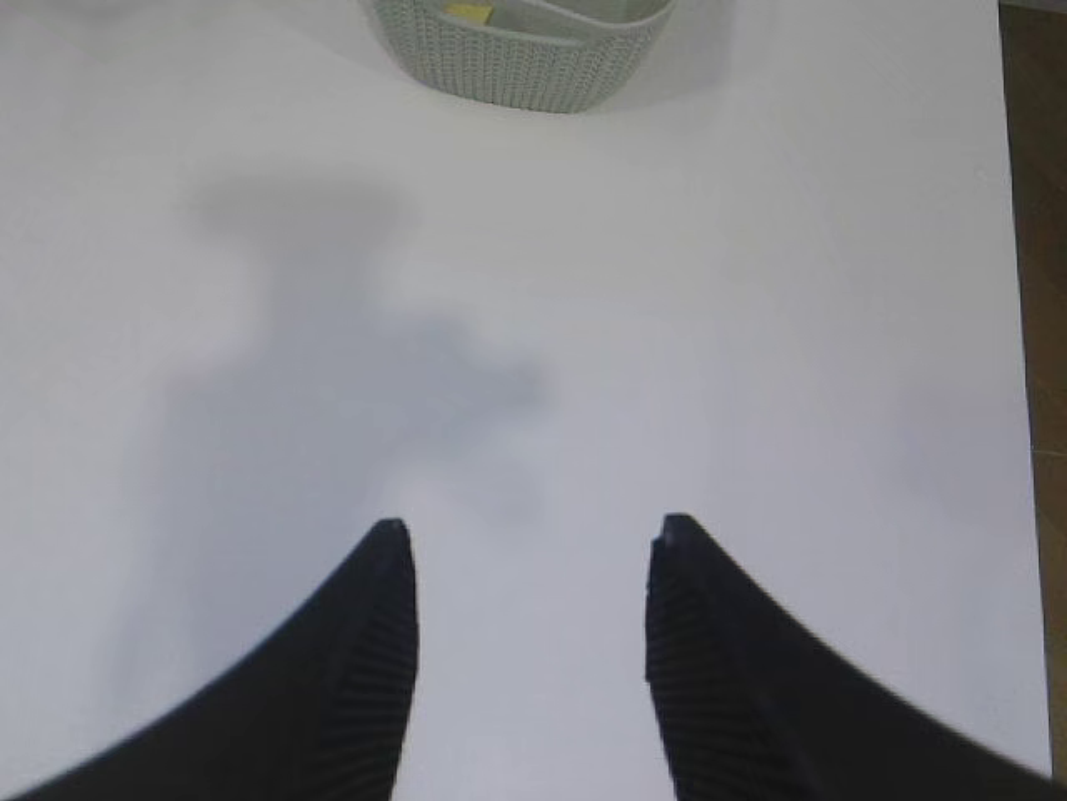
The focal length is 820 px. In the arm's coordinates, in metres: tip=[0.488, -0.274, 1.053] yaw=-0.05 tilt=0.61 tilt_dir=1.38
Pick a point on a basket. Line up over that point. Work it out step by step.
Basket: pixel (557, 57)
Where the gripper would land: (462, 524)
Error right in the image: about 0.040 m
Error up in the image: about 0.213 m
Image right, in the arm's axes = (cos(yaw), sin(yaw)) = (cos(-0.05), sin(-0.05)) = (0.999, -0.050)
Image up, in the arm's axes = (-sin(yaw), cos(yaw)) = (0.050, 0.999)
Move = error right * image right + error up * image up = 0.040 * (0.999, -0.050) + 0.213 * (0.050, 0.999) = (0.051, 0.211) m
Goal = tip + move = (0.488, -0.274) + (0.051, 0.211) = (0.539, -0.063) m
Distance to move = sqrt(0.051^2 + 0.211^2) = 0.217 m
Lined up before the move (within 0.02 m)? 0.217 >= 0.02, so no
